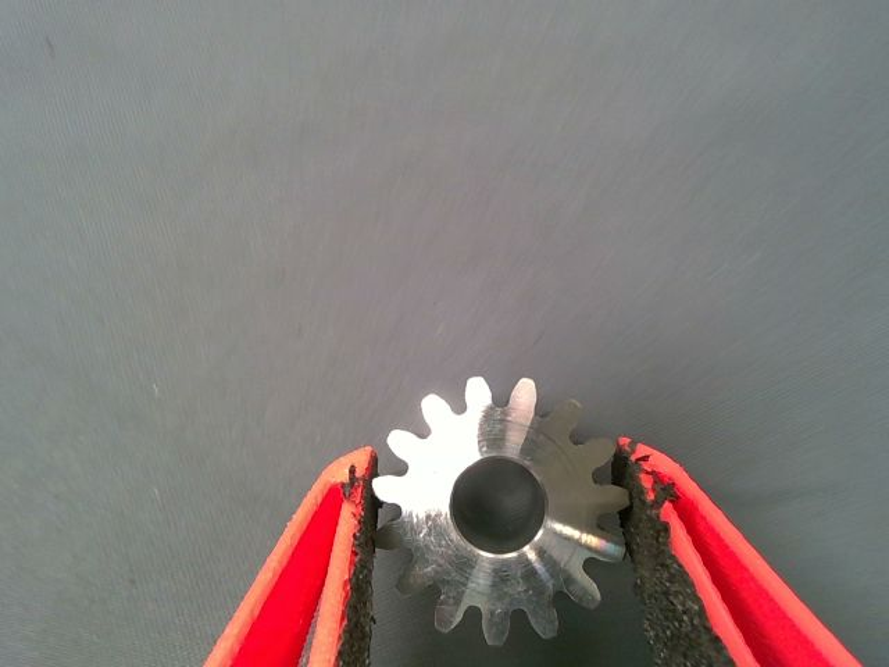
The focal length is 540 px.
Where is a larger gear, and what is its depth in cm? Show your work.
Position in the image: (502, 503)
Opposite edges: (402, 511), (611, 511)
Apparent size = 611 - 402 = 209 px
Actual size ~ 3.3 cm
Depth = focal length * actual size / apparent size = 540 * 3.3 / 209 = 8.5 cm
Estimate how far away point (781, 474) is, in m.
0.118
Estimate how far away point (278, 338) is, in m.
0.133
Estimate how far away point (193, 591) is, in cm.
12.0
